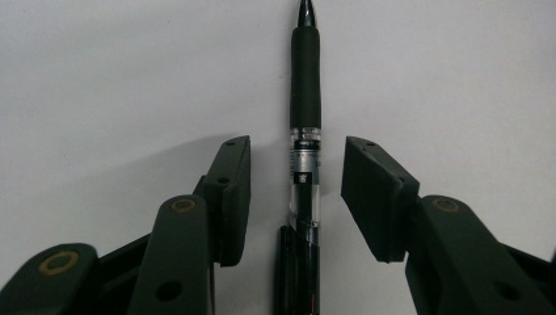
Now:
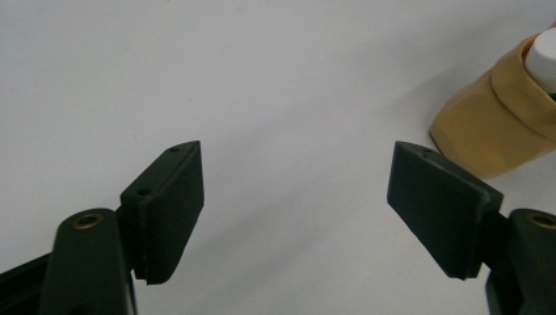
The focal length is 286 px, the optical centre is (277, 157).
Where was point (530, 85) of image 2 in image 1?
out of view
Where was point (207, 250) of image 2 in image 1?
[259, 124]
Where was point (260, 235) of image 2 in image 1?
[337, 119]
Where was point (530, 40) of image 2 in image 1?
out of view
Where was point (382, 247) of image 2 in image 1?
[495, 170]
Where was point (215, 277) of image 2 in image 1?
[266, 165]
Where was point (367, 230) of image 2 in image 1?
[483, 143]
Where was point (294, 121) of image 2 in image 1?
out of view
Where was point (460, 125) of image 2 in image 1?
out of view
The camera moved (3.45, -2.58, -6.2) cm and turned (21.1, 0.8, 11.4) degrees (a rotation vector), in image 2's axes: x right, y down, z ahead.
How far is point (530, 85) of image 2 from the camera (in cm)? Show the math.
Same point in image 1: out of view, so can't triangulate
Depth ≈ 16.3 cm
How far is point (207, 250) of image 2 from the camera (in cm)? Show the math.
Same point in image 1: (259, 124)
Lens distortion: small
With the camera's turn undone = (259, 124) rotated by (-21.1, -0.8, -11.4) degrees = (259, 235)
Parallax in x = 259 − 207 = 52 px
Pixels from centre = 259 − 277 = -18 px
Depth = (focal length × move right − pixels from centre × move ahead) ÷ parallax = (286 × 3.45 − (-18) × (-6.2)) ÷ 52 = (986.7 − 111.6) ÷ 52 = 875.1 ÷ 52 = 16.8 cm
